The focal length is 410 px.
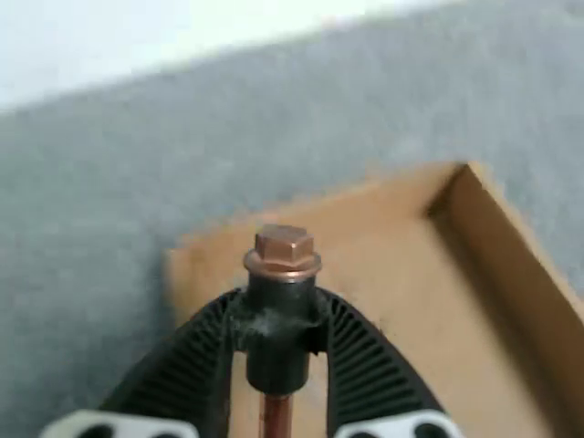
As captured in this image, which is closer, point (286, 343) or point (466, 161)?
point (286, 343)

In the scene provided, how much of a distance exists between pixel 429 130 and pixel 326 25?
0.15m

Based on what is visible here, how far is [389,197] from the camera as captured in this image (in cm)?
22.8

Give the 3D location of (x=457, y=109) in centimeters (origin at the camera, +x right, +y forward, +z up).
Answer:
(11.3, 30.3, 8.0)

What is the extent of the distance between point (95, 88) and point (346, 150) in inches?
8.14

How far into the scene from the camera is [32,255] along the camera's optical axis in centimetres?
24.1

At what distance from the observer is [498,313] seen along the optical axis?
21.0 centimetres

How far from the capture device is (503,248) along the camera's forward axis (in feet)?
0.67

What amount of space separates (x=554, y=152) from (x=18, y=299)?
339 millimetres

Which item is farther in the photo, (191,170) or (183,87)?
(183,87)

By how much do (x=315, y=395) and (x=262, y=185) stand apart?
131 millimetres

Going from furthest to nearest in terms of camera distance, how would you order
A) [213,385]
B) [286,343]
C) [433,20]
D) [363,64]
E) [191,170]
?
[433,20] → [363,64] → [191,170] → [286,343] → [213,385]

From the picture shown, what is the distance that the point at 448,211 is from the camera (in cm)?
24.4

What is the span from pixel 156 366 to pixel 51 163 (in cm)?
24.8

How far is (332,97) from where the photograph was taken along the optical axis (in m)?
0.31

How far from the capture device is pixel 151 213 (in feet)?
0.84

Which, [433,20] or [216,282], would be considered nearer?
[216,282]

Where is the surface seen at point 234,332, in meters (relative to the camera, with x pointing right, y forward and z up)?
(-0.018, 0.106, -0.029)

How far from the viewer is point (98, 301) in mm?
223

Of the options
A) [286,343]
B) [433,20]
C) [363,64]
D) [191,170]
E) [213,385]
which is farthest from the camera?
[433,20]

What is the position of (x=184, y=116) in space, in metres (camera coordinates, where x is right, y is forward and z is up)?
(-0.087, 0.305, 0.076)

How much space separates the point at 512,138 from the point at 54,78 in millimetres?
343

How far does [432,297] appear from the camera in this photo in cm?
21.6
